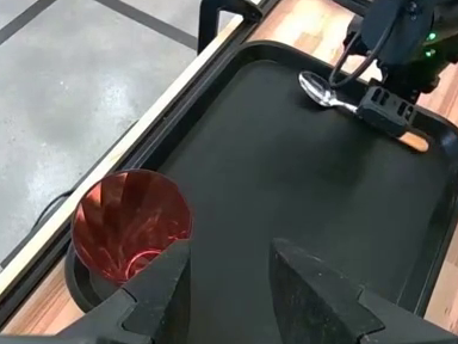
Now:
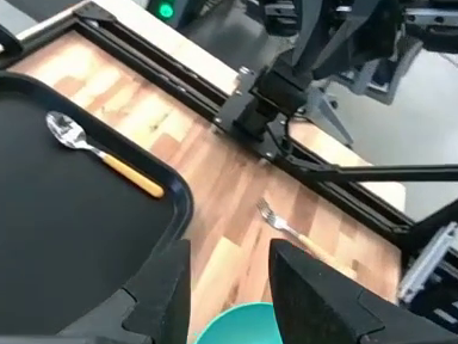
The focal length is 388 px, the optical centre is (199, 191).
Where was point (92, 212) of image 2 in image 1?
[361, 171]
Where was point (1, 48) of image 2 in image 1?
[241, 18]
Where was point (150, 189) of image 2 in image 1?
[414, 143]
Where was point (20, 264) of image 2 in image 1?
[309, 228]
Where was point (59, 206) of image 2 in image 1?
[328, 168]
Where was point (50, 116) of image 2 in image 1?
[302, 77]
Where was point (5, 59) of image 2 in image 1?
[247, 28]
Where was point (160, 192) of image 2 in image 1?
[425, 146]
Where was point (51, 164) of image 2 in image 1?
[311, 127]
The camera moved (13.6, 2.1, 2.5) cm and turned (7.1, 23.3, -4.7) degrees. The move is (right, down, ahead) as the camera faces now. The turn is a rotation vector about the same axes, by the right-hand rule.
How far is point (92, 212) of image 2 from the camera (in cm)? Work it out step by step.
Same point in image 1: (361, 171)
Lens distortion: small
With the camera's turn undone = (361, 171) rotated by (-7.1, -23.3, 4.7) degrees = (194, 226)
Disparity in x = 194 − 92 = 102 px
Pixels from centre = 194 − 199 = -5 px
Depth = (focal length × move right − pixels from centre × move ahead) / disparity = (388 × 13.6 − (-5) × 2.5) / 102 = (5276.8 − (-12.5)) / 102 = 5289.3 / 102 = 51.9 cm
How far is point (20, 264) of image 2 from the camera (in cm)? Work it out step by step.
Same point in image 1: (309, 228)
Lens distortion: small
With the camera's turn undone = (309, 228) rotated by (-7.1, -23.3, 4.7) degrees = (143, 279)
Disparity in x = 143 − 20 = 123 px
Pixels from centre = 143 − 199 = -56 px
Depth = (focal length × move right − pixels from centre × move ahead) / disparity = (388 × 13.6 − (-56) × 2.5) / 123 = (5276.8 − (-140)) / 123 = 5416.8 / 123 = 44.0 cm
